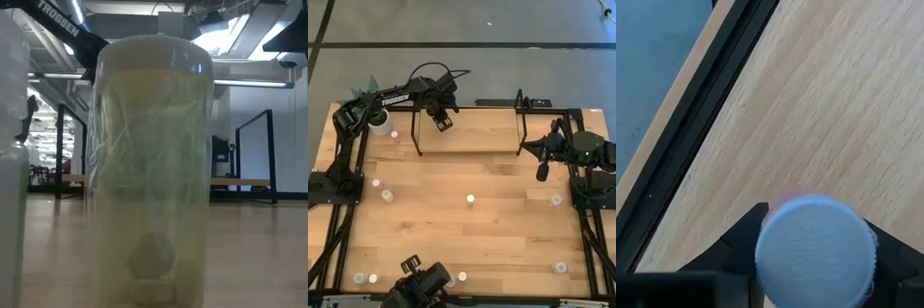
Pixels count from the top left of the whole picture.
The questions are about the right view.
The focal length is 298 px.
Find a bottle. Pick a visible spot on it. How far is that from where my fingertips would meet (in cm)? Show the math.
Where the fingertips would meet: at (804, 219), depth: about 11.0 cm
Bottle: at (815, 258), depth: about 6.3 cm
Forward = object depth - fingertip depth = 6.3 - 11.0 = -4.7 cm
Right of the fingertips: about -0.2 cm
Down from the fingertips: about 0.0 cm
Distance = sqrt(forward^2 + right^2 + down^2) = sqrt((-4.7)^2 + (-0.2)^2 + 0.0^2) = 4.7 cm
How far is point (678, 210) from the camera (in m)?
0.146
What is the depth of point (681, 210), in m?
0.146
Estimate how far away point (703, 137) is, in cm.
14.2
